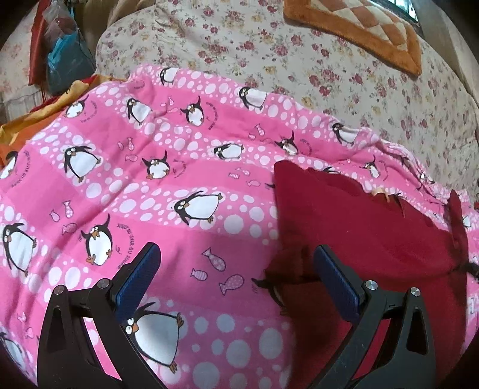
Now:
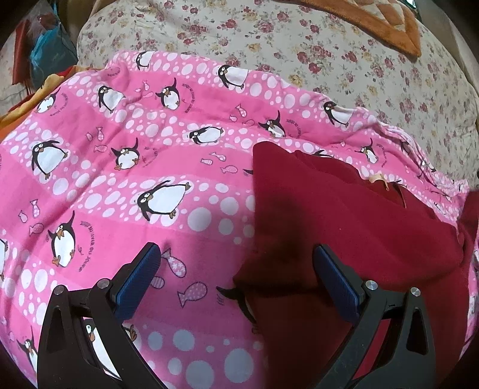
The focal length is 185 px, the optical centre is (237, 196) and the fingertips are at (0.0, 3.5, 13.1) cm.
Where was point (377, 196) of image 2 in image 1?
[379, 207]
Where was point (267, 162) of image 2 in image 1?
[288, 179]
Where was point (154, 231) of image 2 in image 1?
[194, 234]
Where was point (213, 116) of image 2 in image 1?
[234, 133]
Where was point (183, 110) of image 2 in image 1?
[206, 127]
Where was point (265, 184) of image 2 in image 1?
[286, 197]
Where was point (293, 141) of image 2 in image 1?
[305, 159]
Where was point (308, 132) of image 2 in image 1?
[318, 150]
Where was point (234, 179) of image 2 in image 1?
[258, 191]
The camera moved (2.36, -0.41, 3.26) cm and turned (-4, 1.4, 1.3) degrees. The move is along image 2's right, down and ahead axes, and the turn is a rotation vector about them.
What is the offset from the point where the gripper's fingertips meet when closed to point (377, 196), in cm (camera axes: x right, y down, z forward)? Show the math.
Same point in image 1: (379, 207)
Lens distortion: too large to triangulate
Depth ~ 16.5 cm
Right of the camera ~ 15.9 cm
Down from the camera ~ 0.1 cm
From the fingertips = (right, down, depth) - fingertips = (15.9, 0.1, 16.5) - (0.0, 3.5, 13.1) = (15.9, -3.4, 3.4) cm
Between the fingers? no
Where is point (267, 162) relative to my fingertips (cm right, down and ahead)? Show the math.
Same point in image 1: (288, 179)
Lens distortion: too large to triangulate
Depth ~ 17.1 cm
Right of the camera = (x - centre x) * depth / focal length = (267 - 237) * 17.1 / 185 = 2.8 cm
Down from the camera = (y - centre y) * depth / focal length = (162 - 196) * 17.1 / 185 = -3.1 cm
From the fingertips = (right, down, depth) - fingertips = (2.8, -3.1, 17.1) - (0.0, 3.5, 13.1) = (2.8, -6.6, 4.0) cm
Between the fingers? no
